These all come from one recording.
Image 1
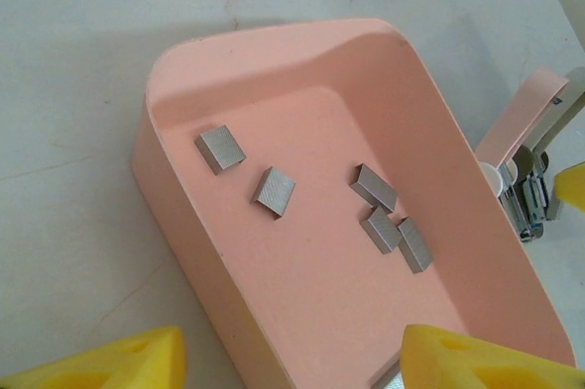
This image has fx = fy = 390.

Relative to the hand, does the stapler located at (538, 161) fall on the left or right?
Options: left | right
right
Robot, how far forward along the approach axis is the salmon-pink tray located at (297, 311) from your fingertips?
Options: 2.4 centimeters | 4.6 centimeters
4.6 centimeters
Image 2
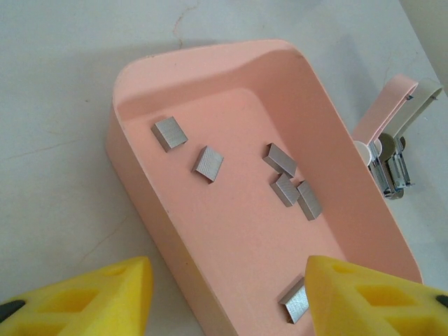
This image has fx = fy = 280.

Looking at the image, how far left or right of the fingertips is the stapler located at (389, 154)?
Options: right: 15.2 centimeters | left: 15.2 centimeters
right: 15.2 centimeters
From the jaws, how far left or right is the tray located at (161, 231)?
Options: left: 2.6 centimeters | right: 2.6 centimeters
left: 2.6 centimeters
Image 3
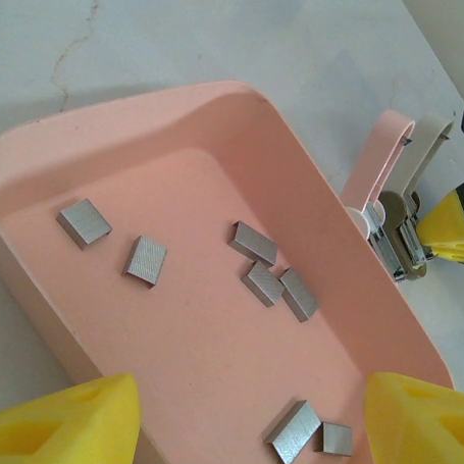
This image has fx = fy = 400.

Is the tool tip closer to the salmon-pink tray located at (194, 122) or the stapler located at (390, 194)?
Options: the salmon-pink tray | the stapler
the salmon-pink tray
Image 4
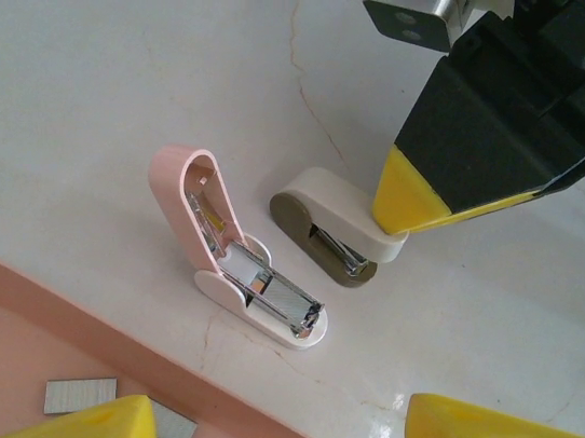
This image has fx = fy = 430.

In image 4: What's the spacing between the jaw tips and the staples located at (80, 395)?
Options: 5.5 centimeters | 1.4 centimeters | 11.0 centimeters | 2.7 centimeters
11.0 centimeters
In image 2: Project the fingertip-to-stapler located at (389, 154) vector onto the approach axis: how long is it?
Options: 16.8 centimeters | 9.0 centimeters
16.8 centimeters
